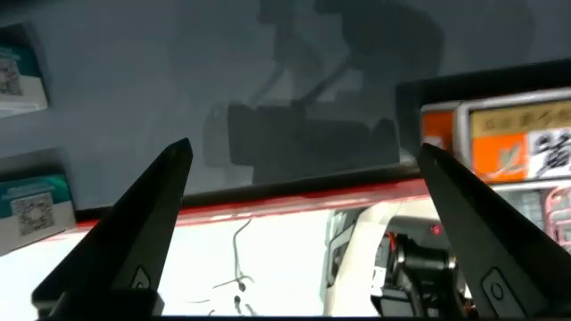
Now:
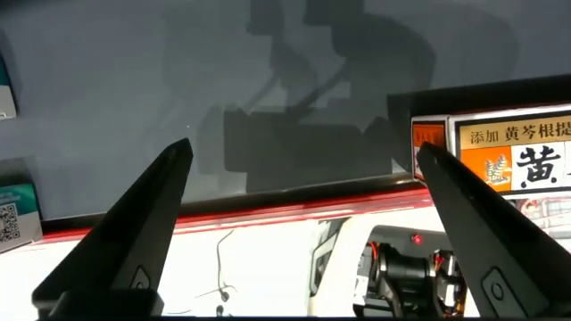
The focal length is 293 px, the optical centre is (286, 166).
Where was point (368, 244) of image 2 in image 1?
[385, 235]
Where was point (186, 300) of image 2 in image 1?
[204, 290]
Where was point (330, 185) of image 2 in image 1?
[340, 172]
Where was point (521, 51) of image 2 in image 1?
[533, 35]
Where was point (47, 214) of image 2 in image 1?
[79, 203]
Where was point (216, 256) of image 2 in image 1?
[232, 246]
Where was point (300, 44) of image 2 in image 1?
[309, 35]
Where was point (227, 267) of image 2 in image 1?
[244, 258]
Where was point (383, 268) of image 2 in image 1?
[401, 260]
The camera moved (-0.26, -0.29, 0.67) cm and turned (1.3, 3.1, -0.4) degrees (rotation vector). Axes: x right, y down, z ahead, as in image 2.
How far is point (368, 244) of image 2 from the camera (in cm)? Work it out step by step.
Match in image 1: (385, 235)
Lens distortion: small
Without the rotation = (385, 235) rotated by (-1.3, -3.1, 0.4) degrees = (368, 241)
Shift in y = 241 − 244 = -3 px, too small to triangulate
Estimated depth ≈ 85.5 cm
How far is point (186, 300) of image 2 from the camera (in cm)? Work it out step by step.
Match in image 1: (204, 290)
Lens distortion: small
Without the rotation = (204, 290) rotated by (-1.3, -3.1, 0.4) degrees = (185, 299)
Shift in x = 185 − 186 = -1 px, too small to triangulate
Estimated depth ≈ 119.4 cm
